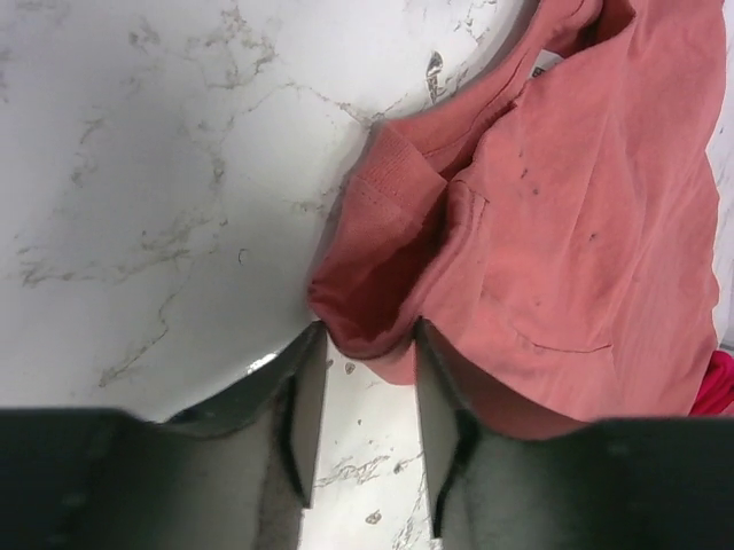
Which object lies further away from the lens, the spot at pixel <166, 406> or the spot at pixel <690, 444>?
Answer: The spot at pixel <166, 406> is deeper.
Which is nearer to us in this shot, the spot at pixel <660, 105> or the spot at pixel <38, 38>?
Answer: The spot at pixel <38, 38> is in front.
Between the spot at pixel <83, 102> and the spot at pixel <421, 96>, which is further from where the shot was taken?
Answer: The farther one is the spot at pixel <421, 96>.
